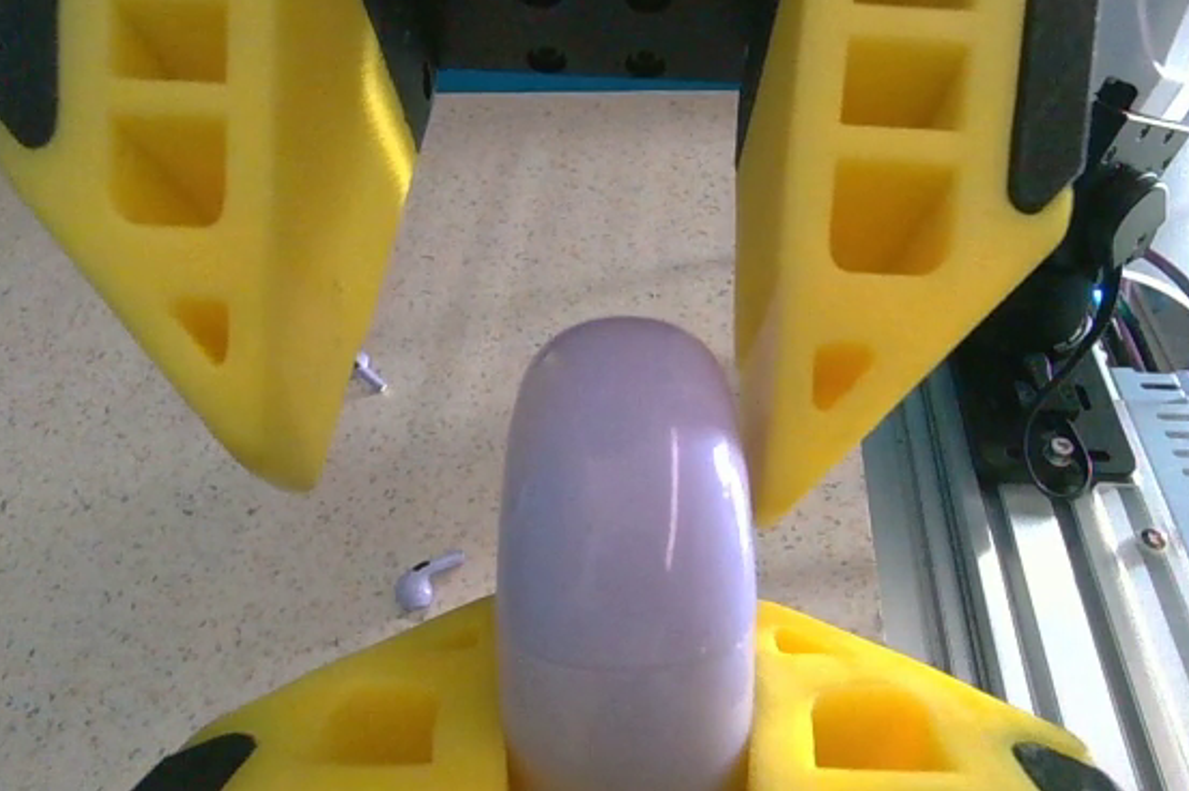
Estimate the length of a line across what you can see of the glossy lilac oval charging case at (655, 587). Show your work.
Actual size ≈ 1.8 cm
Opposite edges: (497, 587), (755, 587)
Size in pixels = 755 − 497 = 258 px
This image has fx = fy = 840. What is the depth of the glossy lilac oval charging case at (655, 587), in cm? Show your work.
Distance = focal length × actual size / size in pixels = 840 × 1.8 / 258 = 5.9 cm
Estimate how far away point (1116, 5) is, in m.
0.312
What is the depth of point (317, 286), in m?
0.085
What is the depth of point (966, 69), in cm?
7.3
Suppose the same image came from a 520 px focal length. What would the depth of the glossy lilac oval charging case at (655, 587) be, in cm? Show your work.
Distance = focal length × actual size / size in pixels = 520 × 1.8 / 258 = 3.6 cm
